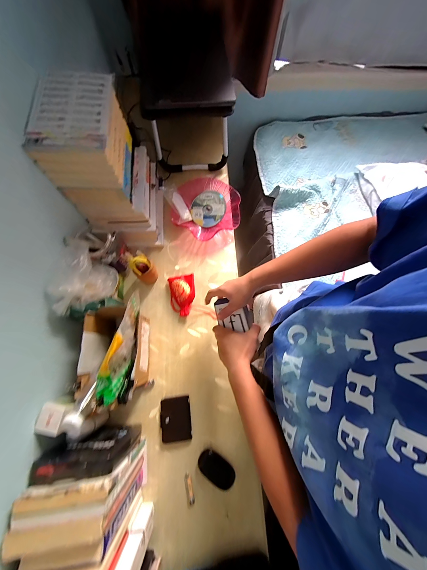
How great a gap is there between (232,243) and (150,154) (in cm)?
39.5

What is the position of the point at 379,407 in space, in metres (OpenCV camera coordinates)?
(0.160, 0.118, 0.199)

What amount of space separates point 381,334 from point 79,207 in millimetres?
673

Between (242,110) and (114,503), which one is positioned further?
(242,110)

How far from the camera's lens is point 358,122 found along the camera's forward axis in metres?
1.123

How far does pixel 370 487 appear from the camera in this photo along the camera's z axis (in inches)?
7.09

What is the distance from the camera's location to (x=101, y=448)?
0.410m

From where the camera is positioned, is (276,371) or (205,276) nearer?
(276,371)

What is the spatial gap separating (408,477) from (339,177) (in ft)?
3.900

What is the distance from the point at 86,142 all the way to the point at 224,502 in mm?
833

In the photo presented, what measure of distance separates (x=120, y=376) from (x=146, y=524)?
0.316 m

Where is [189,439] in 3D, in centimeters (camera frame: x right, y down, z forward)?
(-6.1, 39.1, 52.4)

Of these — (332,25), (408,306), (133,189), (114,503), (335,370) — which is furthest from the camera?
(332,25)

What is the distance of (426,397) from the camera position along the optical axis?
0.546 feet

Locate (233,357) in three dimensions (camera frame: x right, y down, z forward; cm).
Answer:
(4.2, 15.5, 43.8)

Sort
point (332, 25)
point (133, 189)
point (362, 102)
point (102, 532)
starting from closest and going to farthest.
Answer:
1. point (102, 532)
2. point (133, 189)
3. point (332, 25)
4. point (362, 102)

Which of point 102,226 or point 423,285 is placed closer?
point 423,285

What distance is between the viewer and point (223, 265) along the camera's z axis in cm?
66.6

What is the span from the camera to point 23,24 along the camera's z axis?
722 mm

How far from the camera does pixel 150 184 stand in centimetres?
66.5

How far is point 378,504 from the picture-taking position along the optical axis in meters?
0.170

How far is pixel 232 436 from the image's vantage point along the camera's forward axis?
53.1 cm

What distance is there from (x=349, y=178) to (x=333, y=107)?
1.286ft
